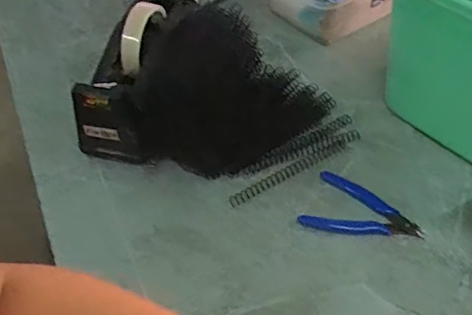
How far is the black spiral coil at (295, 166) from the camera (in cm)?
60.3
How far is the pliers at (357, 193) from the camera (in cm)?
55.9
